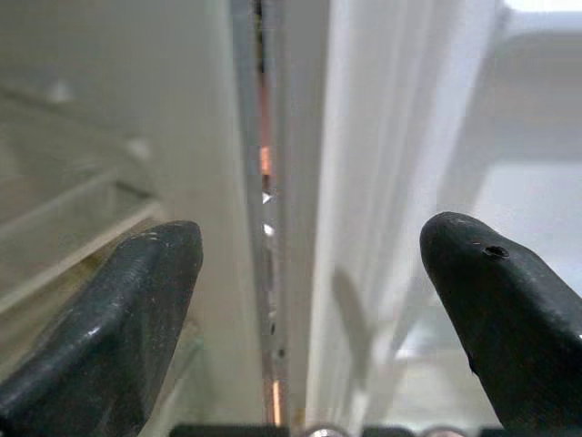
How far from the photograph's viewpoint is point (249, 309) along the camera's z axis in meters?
0.424

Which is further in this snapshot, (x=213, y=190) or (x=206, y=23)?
(x=213, y=190)

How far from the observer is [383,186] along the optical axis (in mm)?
255

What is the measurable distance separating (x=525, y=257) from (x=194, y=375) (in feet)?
1.363

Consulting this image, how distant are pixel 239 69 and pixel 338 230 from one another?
13.7 cm

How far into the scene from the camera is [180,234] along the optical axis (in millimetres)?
86

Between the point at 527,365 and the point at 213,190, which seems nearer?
the point at 527,365

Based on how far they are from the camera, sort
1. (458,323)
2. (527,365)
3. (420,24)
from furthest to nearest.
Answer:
(420,24)
(458,323)
(527,365)

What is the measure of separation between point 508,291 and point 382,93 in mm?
171

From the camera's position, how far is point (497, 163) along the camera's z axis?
0.228 metres

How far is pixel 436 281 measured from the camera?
0.097 meters

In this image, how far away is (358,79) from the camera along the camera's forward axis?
0.213m

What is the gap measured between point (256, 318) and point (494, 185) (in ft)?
0.948

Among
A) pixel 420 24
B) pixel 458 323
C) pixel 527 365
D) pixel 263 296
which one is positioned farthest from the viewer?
pixel 263 296

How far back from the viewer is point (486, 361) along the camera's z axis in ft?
0.251

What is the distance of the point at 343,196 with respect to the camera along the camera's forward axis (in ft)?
0.883

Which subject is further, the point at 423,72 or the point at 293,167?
the point at 293,167

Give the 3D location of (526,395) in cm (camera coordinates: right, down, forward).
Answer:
(4.2, 3.2, 6.6)

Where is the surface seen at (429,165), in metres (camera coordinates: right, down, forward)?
(0.087, -0.034, 0.235)

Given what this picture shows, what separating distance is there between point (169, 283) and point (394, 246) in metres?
0.234

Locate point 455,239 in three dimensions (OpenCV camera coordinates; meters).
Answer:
(0.038, 0.005, 0.087)

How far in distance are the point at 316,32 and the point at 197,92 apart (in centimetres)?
10.9

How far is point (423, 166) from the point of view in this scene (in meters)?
0.237
